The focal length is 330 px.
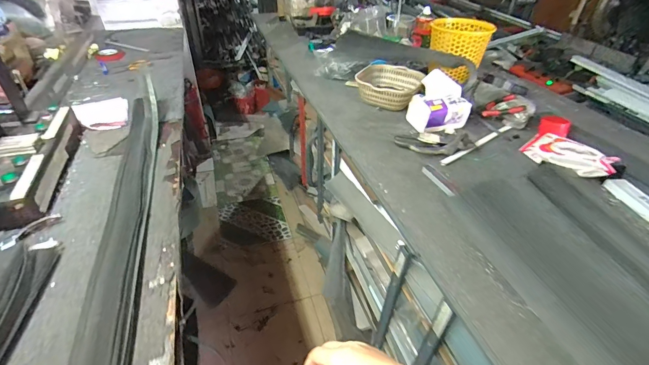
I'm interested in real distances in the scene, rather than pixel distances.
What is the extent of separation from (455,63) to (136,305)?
1.176 meters

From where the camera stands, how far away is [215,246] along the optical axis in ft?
6.688

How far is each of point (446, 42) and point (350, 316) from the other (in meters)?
1.175

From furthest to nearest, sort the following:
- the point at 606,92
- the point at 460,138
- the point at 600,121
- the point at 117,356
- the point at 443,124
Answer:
the point at 606,92
the point at 600,121
the point at 443,124
the point at 460,138
the point at 117,356

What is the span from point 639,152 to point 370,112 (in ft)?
2.356

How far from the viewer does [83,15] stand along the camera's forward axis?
207.8cm

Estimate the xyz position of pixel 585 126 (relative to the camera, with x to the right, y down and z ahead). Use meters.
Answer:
(0.859, -0.184, 1.098)

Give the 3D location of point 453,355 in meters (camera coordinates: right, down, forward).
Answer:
(0.257, 0.346, 0.667)

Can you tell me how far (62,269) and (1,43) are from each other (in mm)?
1057

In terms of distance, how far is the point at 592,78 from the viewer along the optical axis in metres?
2.144

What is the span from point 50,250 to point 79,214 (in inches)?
4.88

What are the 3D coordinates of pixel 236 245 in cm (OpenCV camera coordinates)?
(-55.1, 39.1, 208.2)

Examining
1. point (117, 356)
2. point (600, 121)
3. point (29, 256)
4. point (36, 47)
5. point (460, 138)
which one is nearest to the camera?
point (117, 356)

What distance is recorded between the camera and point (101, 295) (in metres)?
0.601

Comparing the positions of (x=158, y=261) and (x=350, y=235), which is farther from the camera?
(x=350, y=235)

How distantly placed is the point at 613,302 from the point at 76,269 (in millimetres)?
942

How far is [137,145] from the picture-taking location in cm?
101.5

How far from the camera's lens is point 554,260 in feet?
1.790

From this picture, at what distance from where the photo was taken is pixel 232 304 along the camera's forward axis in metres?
1.746

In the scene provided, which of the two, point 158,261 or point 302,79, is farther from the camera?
point 302,79

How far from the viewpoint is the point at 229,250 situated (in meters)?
2.037

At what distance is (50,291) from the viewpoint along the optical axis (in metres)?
0.635

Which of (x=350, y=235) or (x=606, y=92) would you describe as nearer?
(x=350, y=235)
